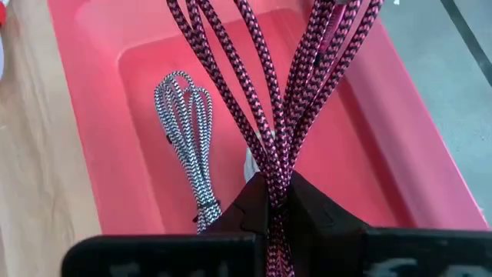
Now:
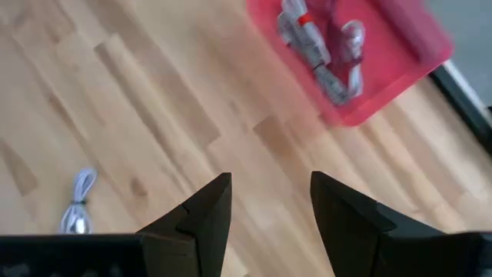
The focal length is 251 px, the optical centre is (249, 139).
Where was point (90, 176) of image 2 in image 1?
out of view
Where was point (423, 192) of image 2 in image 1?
out of view
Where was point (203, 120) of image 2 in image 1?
out of view
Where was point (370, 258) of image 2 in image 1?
on the gripper
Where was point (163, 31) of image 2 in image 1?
out of view
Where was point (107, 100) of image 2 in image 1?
out of view
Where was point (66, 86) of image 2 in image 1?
out of view
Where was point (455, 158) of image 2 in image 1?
out of view
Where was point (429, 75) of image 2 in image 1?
out of view
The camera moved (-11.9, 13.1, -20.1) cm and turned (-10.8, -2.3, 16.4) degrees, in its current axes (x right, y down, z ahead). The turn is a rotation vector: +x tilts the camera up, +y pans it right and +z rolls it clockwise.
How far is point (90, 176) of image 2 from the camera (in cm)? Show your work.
Same point in image 1: out of view, so can't triangulate
Estimated depth ~ 37.7 cm
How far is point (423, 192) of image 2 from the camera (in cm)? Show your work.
Same point in image 1: out of view, so can't triangulate
Estimated depth ~ 39.0 cm
